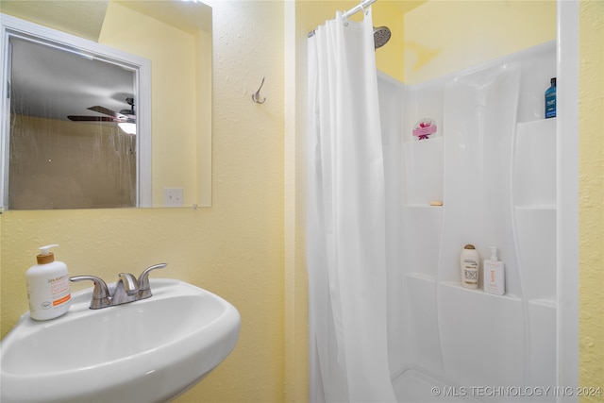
> Grasp planning: width of the white lotion bottle seen at (x=48, y=286)? No need to be exact.
Something like 99 millimetres.
> Looking at this picture, how long is the white lotion bottle seen at (x=48, y=286)? No need to be exact.
I'd put the white lotion bottle seen at (x=48, y=286) at 178 millimetres.
> Which item takes up more length in the real world, the blue bottle seen at (x=550, y=100) or the chrome faucet seen at (x=121, y=288)?
Probably the chrome faucet.
> What's the camera's distance to the chrome faucet seen at (x=121, y=288)? No need to be exact.
Its depth is about 890 millimetres.
